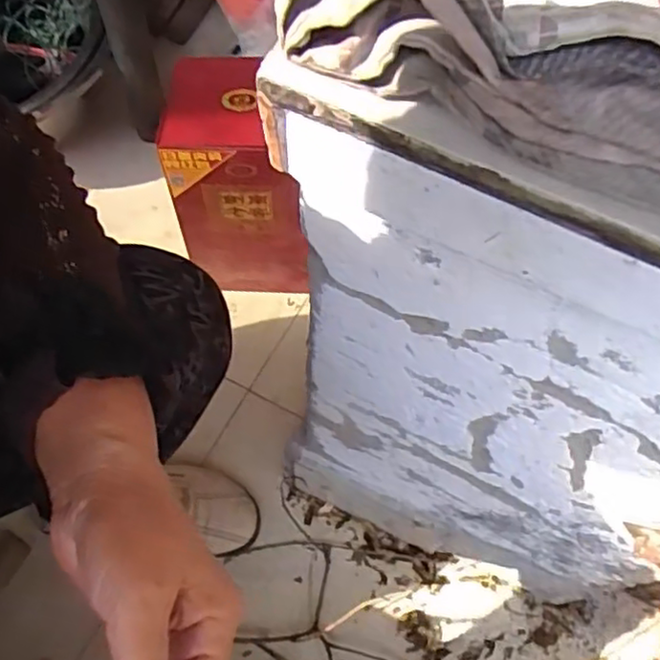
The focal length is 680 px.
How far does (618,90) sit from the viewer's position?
203 millimetres

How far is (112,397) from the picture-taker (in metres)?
0.304

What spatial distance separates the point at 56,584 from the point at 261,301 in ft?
1.342

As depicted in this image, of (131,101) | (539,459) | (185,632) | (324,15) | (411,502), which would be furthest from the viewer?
(131,101)

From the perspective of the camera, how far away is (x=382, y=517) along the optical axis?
0.716 meters

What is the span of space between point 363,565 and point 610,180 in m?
0.611

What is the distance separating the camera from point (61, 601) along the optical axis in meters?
0.721

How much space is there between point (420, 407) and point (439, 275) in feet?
0.516

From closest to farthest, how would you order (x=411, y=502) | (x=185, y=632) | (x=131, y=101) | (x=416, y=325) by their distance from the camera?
(x=185, y=632) < (x=416, y=325) < (x=411, y=502) < (x=131, y=101)

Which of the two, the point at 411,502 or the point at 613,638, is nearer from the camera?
the point at 411,502

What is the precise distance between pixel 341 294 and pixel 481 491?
0.237 m

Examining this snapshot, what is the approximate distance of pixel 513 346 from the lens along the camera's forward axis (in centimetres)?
31.9

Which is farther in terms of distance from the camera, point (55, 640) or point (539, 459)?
point (55, 640)

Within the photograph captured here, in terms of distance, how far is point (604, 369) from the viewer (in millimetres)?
301

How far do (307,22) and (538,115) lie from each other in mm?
78

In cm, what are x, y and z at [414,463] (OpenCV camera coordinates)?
(6.8, 10.7, 54.3)

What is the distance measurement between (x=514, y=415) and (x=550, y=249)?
165 mm

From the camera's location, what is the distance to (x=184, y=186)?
0.697m

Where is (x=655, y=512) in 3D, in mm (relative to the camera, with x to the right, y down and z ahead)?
(190, 106, 394)

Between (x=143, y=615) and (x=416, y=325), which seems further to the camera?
(x=416, y=325)

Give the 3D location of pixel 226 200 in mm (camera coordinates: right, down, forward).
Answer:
(-110, -137, 715)

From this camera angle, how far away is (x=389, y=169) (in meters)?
0.244

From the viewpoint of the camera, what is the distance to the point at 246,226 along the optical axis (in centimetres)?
75.7
